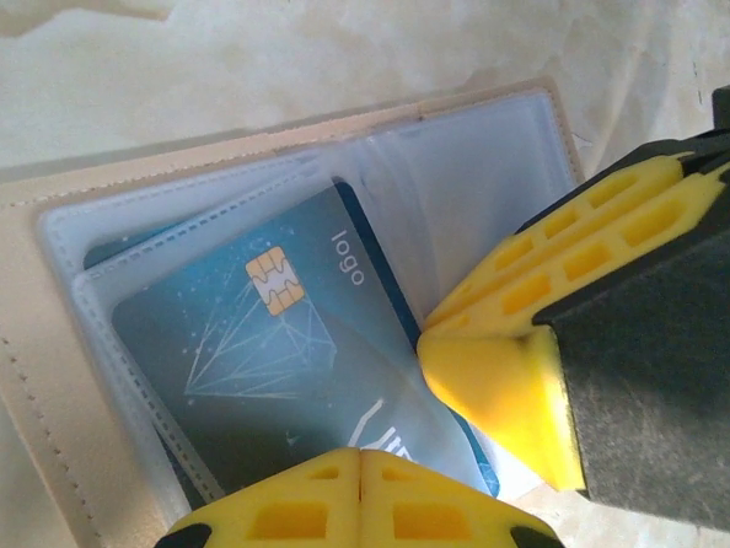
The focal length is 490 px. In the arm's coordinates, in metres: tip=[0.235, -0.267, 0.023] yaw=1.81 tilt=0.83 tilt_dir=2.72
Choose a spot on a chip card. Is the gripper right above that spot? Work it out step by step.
Chip card: pixel (267, 356)
Going straight down, the gripper lands at: (328, 466)
Error right in the image ≈ -0.017 m
Error up in the image ≈ 0.023 m
Image right, in the arm's axes = (cos(yaw), sin(yaw)) = (cos(1.81), sin(1.81)) = (-0.237, 0.972)
Image up, in the arm's axes = (-sin(yaw), cos(yaw)) = (-0.972, -0.237)
Move = error right × image right + error up × image up = -0.017 × (-0.237, 0.972) + 0.023 × (-0.972, -0.237) = (-0.018, -0.022) m
New position = tip + move = (0.235, -0.267) + (-0.018, -0.022) = (0.217, -0.289) m
Length of the move = √((-0.018)² + (-0.022)²) = 0.028 m
Lined up (within 0.02 m)? 0.028 ≥ 0.02, so no
